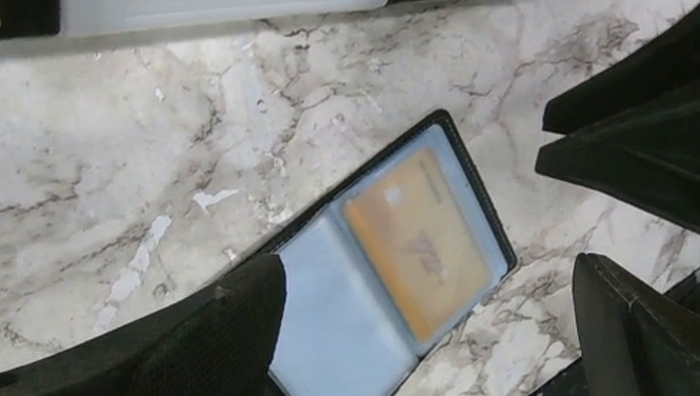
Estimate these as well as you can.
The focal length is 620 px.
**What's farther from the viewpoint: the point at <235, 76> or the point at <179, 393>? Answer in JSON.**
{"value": "point at <235, 76>"}

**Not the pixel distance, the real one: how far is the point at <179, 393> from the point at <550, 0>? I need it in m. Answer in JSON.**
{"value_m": 0.335}

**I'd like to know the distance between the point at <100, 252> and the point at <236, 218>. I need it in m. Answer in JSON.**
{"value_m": 0.051}

